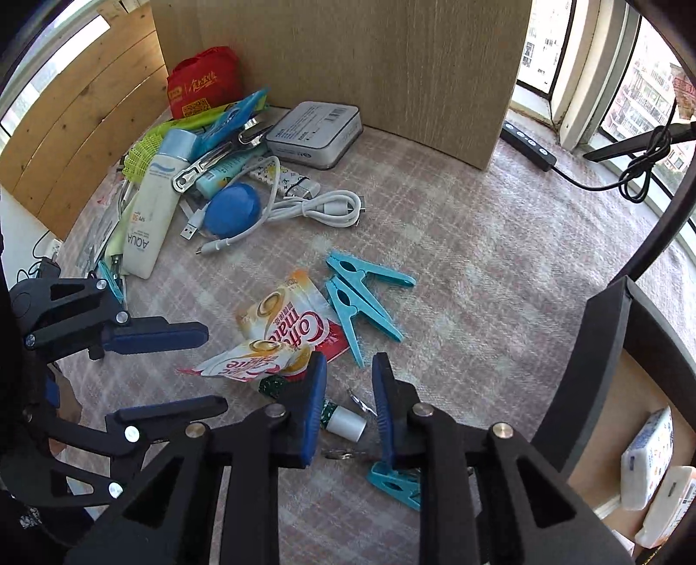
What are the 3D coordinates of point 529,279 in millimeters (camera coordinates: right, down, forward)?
(121, -7, 149)

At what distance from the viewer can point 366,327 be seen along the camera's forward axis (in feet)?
0.516

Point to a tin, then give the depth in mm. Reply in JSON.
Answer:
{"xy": [316, 133], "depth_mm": 189}

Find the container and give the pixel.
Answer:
[610, 392]

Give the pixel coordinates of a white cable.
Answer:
[313, 207]

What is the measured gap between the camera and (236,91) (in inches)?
9.37

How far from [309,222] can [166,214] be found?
135mm

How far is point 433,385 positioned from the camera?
140 mm

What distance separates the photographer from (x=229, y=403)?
153mm

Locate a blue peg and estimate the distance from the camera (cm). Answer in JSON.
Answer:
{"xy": [396, 485], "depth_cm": 11.5}

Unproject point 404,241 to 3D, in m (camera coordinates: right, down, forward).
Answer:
(0.037, -0.032, 0.172)

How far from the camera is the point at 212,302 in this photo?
17.9cm

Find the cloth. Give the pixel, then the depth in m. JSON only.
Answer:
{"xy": [456, 243], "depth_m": 0.166}

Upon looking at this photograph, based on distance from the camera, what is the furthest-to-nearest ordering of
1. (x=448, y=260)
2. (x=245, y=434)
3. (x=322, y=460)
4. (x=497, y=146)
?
(x=497, y=146) → (x=448, y=260) → (x=322, y=460) → (x=245, y=434)

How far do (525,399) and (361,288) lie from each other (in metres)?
0.123

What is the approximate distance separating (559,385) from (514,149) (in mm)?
203

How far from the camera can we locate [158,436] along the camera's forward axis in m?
0.079

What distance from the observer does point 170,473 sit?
0.047 metres

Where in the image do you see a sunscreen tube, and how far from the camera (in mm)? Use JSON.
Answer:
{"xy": [148, 218], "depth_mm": 182}

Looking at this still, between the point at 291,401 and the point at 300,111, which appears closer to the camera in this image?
the point at 291,401

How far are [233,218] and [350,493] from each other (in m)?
0.205

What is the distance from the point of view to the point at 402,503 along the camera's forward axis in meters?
0.118

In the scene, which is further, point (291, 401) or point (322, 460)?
point (322, 460)
